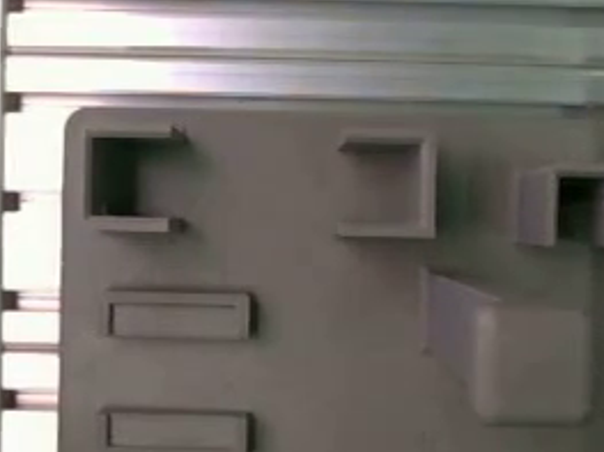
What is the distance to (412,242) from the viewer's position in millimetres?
359

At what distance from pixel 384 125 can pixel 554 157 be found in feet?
0.226

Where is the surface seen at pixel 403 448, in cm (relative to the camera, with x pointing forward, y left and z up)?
(36.1, -4.0, -8.8)

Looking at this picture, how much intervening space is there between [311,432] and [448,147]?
0.410 feet

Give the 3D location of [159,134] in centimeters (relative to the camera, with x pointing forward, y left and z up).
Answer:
(32.3, 5.1, 3.3)

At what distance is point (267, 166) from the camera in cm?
35.9

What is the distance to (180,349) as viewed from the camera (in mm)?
357

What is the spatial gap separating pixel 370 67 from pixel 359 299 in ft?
0.305

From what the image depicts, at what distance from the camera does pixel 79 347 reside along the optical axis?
35.7 cm

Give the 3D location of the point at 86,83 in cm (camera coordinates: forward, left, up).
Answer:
(36.3, 8.7, 5.7)

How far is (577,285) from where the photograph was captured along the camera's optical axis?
36.3 cm

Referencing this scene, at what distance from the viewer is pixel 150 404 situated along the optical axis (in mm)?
357

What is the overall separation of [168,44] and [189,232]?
0.076 metres

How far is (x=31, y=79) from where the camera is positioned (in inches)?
14.28

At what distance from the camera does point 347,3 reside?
36.5 centimetres

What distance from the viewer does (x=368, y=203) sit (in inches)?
14.12

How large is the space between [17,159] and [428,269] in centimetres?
17.0

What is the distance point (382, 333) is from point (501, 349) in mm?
140
